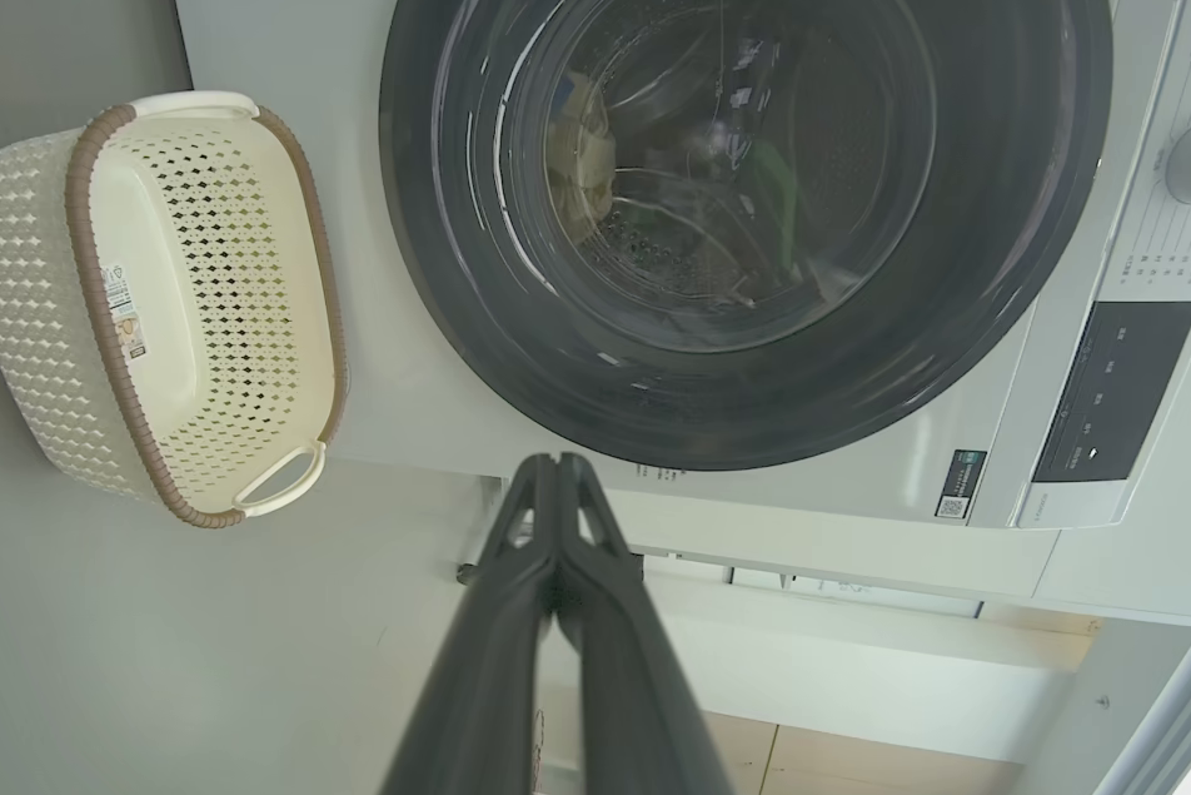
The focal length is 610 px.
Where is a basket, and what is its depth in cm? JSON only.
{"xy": [136, 218], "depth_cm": 48.4}
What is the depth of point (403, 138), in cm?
42.8
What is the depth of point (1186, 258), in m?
0.395
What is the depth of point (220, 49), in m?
0.470
